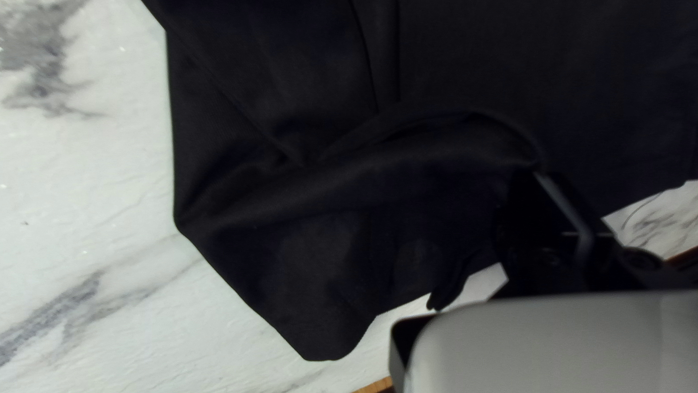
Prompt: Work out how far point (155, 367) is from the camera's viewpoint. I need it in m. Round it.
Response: Around 0.24m.

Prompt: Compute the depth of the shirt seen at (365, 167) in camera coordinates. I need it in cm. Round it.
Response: Around 19cm.

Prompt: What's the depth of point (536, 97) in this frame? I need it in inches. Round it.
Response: Around 9in.

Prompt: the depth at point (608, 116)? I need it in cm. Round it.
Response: Around 25cm.

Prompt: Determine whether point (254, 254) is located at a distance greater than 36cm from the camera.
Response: No.

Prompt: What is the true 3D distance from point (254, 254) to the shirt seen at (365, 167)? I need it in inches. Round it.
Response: Around 3in.

